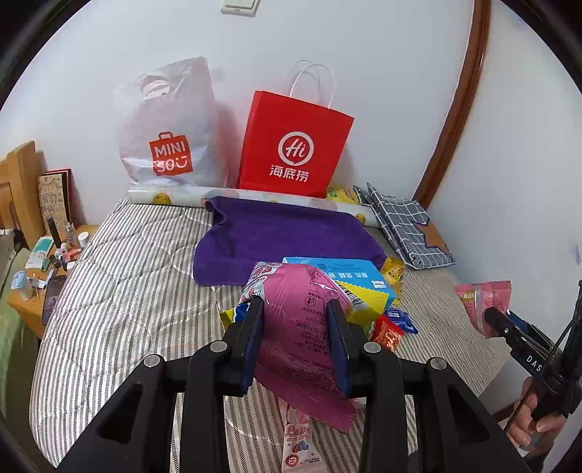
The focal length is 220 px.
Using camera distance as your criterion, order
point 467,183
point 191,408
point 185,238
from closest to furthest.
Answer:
1. point 191,408
2. point 185,238
3. point 467,183

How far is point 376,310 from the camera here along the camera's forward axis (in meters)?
0.13

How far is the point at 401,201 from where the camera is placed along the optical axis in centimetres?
70.8

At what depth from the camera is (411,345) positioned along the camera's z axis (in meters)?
0.30

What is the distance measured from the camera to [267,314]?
4.31 inches

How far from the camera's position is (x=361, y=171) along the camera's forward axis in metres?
0.70

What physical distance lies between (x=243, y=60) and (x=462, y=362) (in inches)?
31.83

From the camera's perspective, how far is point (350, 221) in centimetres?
54.2

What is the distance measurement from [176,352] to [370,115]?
2.398ft

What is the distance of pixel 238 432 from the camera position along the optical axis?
0.507ft

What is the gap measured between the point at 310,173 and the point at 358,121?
0.819 feet

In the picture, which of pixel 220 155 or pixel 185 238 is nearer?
pixel 185 238

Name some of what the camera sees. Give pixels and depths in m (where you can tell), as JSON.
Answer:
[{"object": "pink stick pack", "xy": [298, 440], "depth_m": 0.145}, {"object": "blue box", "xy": [338, 277]}, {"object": "purple towel", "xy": [287, 237], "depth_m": 0.453}, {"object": "rolled sheet", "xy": [175, 197], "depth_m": 0.414}, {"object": "red paper bag", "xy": [295, 146], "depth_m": 0.486}, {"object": "cluttered wooden nightstand", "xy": [40, 273]}]

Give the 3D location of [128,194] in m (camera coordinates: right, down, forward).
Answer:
(-0.356, -0.114, 0.372)

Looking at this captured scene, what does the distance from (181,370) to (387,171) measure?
81.4 centimetres

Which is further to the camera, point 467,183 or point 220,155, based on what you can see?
point 467,183

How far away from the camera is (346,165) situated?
0.67m

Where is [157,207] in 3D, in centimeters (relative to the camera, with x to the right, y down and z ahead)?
(-29.8, -8.6, 41.3)
